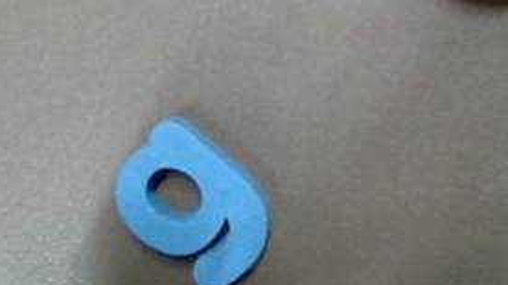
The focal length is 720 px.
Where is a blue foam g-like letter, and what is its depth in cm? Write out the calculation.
Position in the image: (227, 228)
Edges: (134, 154), (257, 260)
Apparent size = sqrt((257 - 134)^2 + (260 - 154)^2) = 162 px
True size ≈ 3.3 cm
Depth = focal length * true size / apparent size = 720 * 3.3 / 162 = 14.7 cm
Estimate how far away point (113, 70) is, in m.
0.149
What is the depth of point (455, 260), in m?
0.149
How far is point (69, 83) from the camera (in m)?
0.150
